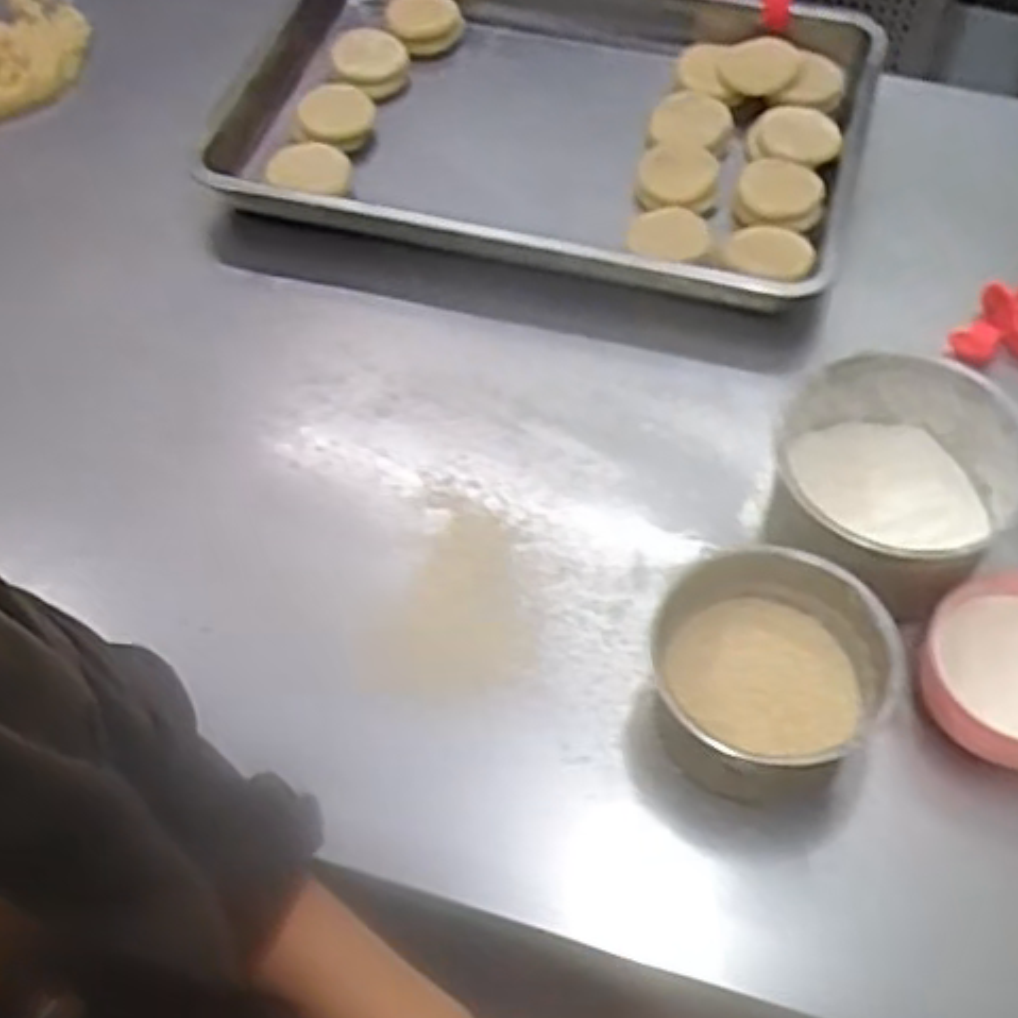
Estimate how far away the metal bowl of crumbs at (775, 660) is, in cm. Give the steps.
Endpoints: (771, 545), (771, 804)
Real size: about 14.4 cm
Apparent size = 804 - 545 = 259 px
Focal length: about 1230 px
Distance = focal length * real size / apparent size = 1230 * 14.4 / 259 = 68.4 cm
